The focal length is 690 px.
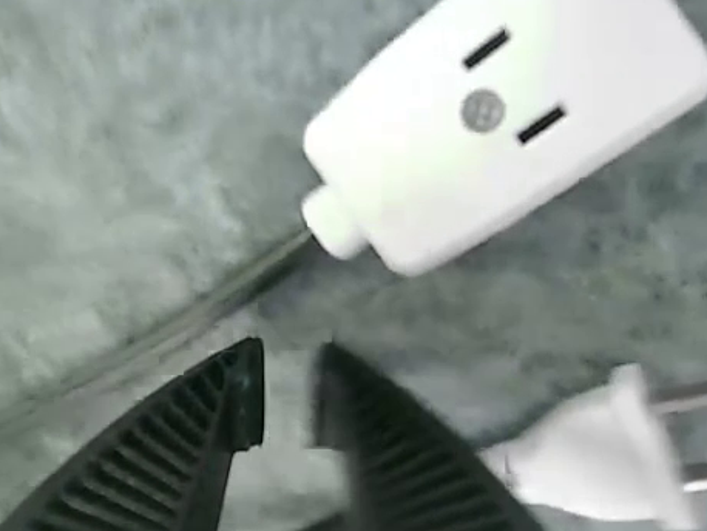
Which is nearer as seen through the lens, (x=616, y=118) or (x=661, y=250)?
(x=616, y=118)

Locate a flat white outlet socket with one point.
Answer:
(516,90)

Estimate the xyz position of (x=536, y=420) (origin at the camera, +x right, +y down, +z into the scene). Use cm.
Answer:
(3.2, 2.7, 12.6)

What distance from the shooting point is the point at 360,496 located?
93mm

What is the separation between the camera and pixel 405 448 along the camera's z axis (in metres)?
0.10

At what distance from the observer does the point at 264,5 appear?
119 mm

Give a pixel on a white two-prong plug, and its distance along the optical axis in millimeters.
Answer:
[593,465], 116 millimeters

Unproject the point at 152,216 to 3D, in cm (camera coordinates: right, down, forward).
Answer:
(-3.8, -0.9, 13.0)

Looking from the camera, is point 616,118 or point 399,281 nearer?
point 616,118

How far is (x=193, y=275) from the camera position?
13.1 cm

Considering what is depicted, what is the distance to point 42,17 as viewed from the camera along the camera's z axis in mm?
126

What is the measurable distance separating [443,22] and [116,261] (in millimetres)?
77

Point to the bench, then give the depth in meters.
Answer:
(0,113), 0.131 meters

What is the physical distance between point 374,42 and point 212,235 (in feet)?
0.15

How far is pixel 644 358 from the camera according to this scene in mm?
121

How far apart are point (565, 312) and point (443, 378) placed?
0.080 ft

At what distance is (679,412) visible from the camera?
0.12 meters

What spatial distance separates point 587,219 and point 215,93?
0.07m

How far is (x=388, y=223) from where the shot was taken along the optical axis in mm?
100
